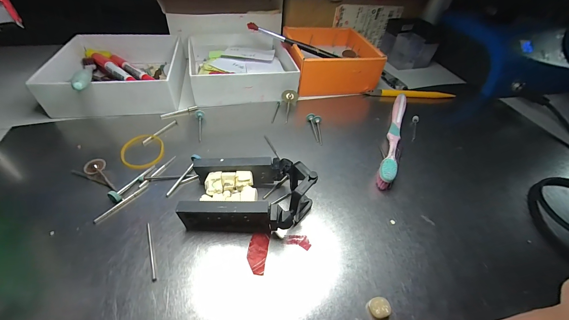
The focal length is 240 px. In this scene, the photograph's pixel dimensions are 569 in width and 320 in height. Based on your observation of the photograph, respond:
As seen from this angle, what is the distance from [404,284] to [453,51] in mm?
428

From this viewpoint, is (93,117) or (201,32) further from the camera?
(201,32)

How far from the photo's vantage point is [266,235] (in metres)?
0.184

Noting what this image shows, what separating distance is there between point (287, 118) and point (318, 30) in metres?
0.184

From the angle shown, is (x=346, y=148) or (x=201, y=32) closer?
(x=346, y=148)

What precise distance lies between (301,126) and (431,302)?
19.7 centimetres

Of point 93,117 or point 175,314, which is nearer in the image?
point 175,314

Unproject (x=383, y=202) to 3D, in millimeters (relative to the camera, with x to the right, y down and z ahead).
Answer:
(88, 38, 216)

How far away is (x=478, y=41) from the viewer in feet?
1.233

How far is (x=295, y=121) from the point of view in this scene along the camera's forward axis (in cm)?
29.1

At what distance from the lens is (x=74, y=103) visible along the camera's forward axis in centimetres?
25.5

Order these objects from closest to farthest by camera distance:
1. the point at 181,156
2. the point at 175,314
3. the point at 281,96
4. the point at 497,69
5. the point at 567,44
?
the point at 175,314
the point at 181,156
the point at 281,96
the point at 497,69
the point at 567,44

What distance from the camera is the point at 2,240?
0.625ft

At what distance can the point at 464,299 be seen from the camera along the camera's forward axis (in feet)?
0.546

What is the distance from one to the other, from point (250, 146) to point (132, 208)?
11.8 cm

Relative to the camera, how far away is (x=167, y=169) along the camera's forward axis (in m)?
0.224

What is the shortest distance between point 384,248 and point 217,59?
31.0cm

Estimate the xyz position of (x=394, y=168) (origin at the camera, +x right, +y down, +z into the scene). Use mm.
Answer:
(101, 8, 222)

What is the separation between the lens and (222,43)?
374 mm

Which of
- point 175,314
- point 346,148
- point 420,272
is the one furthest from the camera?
point 346,148

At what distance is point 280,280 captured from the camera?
0.166 meters

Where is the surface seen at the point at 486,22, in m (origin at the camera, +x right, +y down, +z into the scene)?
(0.315, -0.214, 0.378)

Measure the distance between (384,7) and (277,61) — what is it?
0.722 ft
